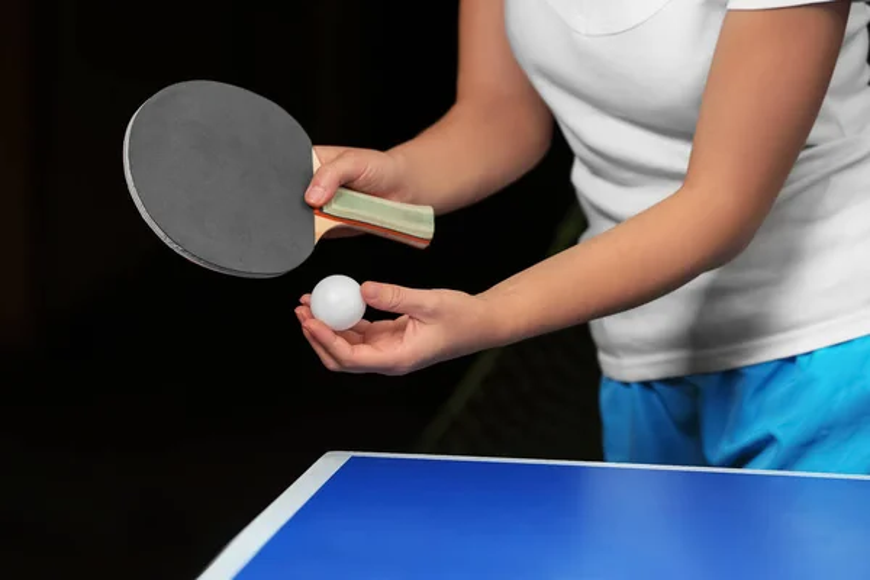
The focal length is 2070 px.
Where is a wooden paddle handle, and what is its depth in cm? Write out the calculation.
Pixel: (376, 216)
Edge pixels: (316, 209), (434, 228)
Apparent span = sqrt((434 - 316)**2 + (228 - 209)**2) = 120 px
Physical span ~ 9.3 cm
Depth = focal length * physical span / apparent span = 2070 * 9.3 / 120 = 160.4 cm
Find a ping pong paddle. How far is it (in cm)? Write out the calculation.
Pixel: (242, 181)
Edge pixels: (123, 138), (425, 245)
Apparent span = sqrt((425 - 123)**2 + (245 - 138)**2) = 320 px
Physical span ~ 24.4 cm
Depth = focal length * physical span / apparent span = 2070 * 24.4 / 320 = 157.8 cm
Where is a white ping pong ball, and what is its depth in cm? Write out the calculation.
Pixel: (338, 302)
Edge pixels: (324, 279), (353, 325)
Apparent span = sqrt((353 - 324)**2 + (325 - 279)**2) = 54 px
Physical span ~ 4.0 cm
Depth = focal length * physical span / apparent span = 2070 * 4.0 / 54 = 153.3 cm
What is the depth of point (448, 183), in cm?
174.8
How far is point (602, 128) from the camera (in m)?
1.676
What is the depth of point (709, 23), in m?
1.562
